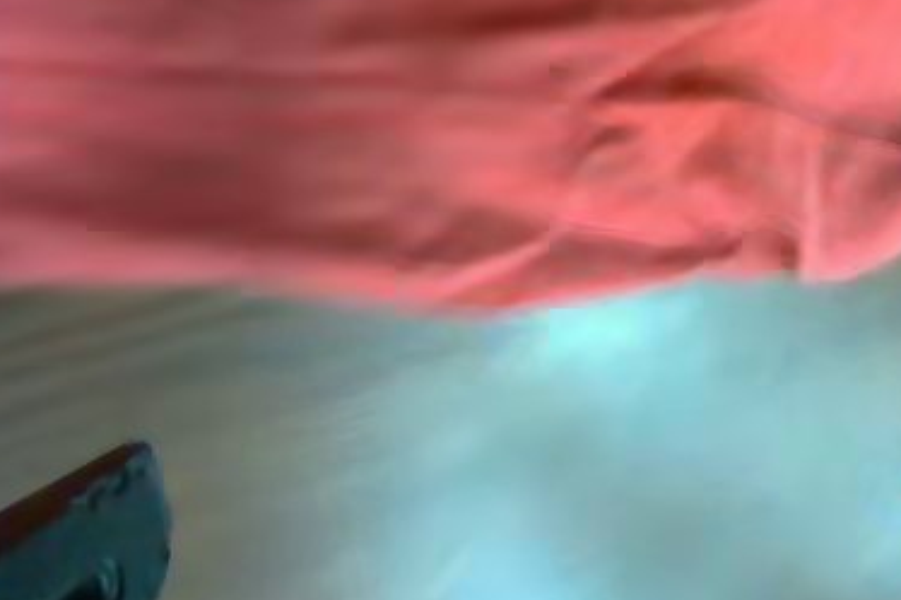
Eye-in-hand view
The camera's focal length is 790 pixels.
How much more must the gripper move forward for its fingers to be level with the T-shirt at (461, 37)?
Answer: About 0.074 metres
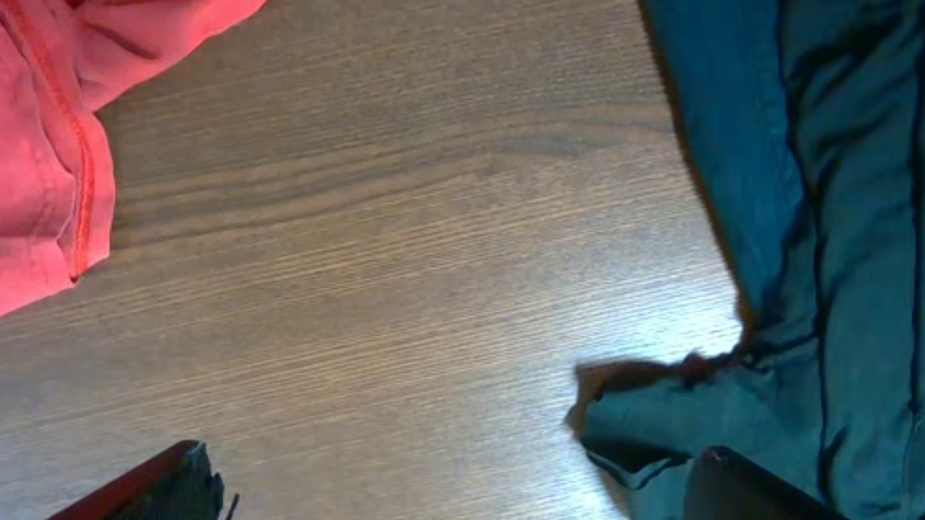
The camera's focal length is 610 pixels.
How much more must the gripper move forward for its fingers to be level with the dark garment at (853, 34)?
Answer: About 0.220 metres
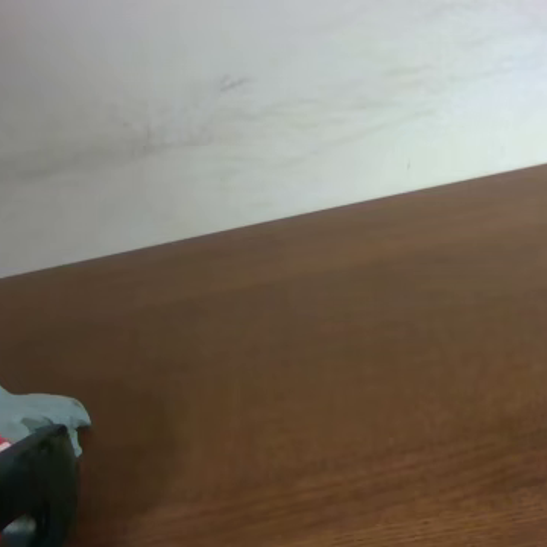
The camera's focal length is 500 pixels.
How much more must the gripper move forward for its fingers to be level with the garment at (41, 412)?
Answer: About 0.184 metres
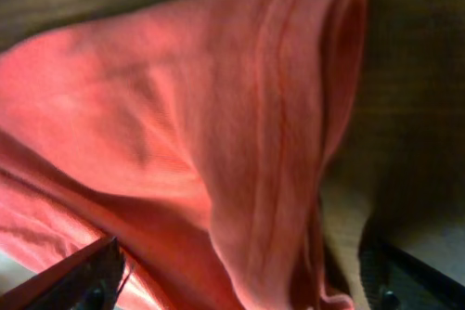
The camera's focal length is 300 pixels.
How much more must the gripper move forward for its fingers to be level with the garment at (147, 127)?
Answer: About 0.039 metres
